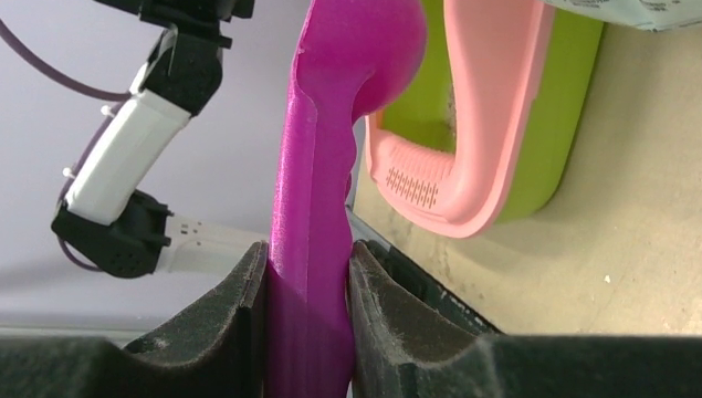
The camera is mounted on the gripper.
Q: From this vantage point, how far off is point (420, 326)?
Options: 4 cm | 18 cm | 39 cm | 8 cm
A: 8 cm
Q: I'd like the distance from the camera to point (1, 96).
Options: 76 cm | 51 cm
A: 76 cm
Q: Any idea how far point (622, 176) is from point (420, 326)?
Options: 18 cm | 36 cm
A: 36 cm
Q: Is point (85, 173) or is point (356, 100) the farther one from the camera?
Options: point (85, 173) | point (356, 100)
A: point (85, 173)
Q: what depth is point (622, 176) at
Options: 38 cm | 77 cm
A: 38 cm
